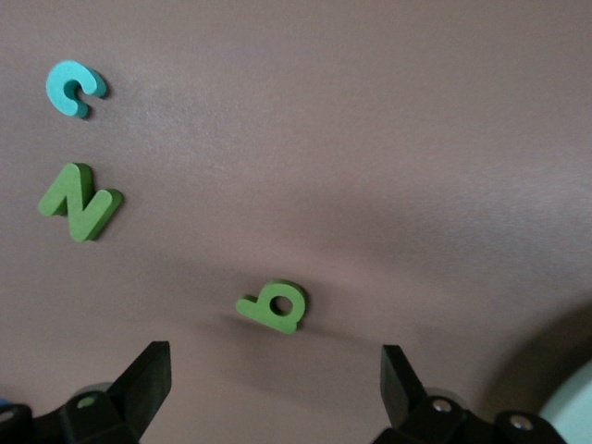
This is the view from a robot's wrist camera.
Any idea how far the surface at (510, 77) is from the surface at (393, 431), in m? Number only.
0.160
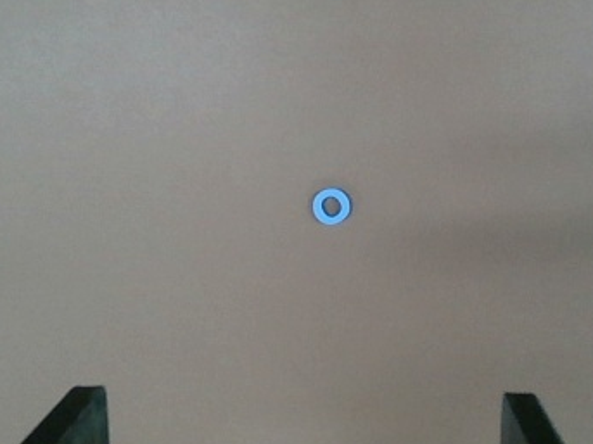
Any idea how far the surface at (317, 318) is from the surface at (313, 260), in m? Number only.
0.056
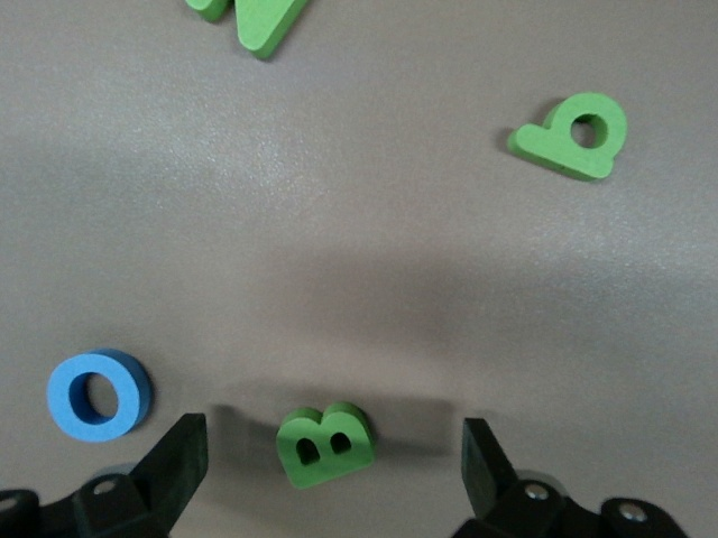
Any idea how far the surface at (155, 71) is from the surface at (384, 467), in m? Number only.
0.157
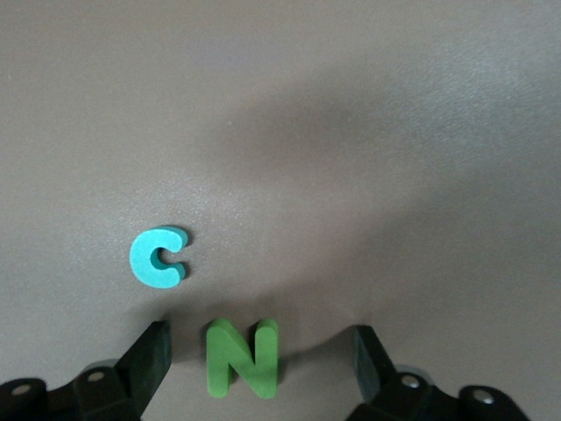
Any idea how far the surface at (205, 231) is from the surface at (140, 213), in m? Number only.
0.028
